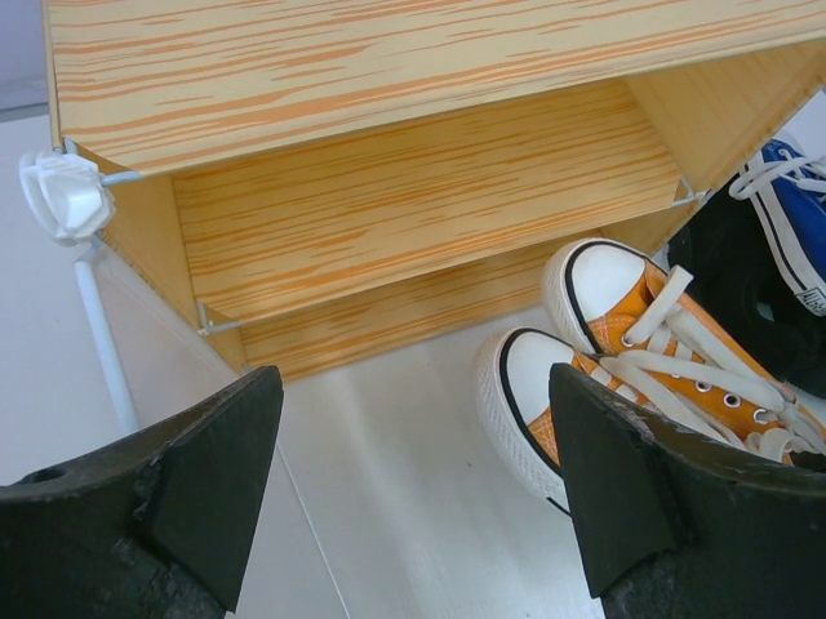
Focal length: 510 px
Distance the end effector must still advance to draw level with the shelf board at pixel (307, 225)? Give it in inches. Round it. 8
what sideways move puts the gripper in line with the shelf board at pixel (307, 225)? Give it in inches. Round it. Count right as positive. -3
